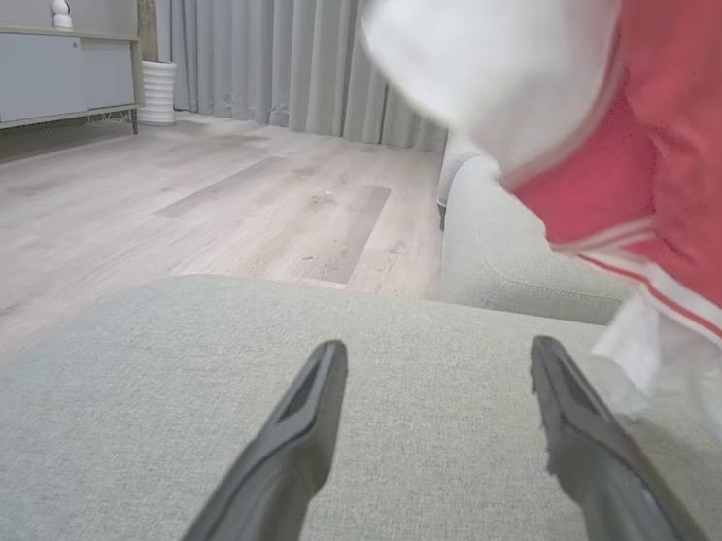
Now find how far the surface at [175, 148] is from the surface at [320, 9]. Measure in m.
Approximately 1.585 m.
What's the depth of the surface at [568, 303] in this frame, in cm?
Approximately 65.1 cm.
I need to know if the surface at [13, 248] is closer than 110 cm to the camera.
No.
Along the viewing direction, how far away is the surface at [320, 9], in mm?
Approximately 3517 mm.
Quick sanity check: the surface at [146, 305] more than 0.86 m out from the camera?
No.
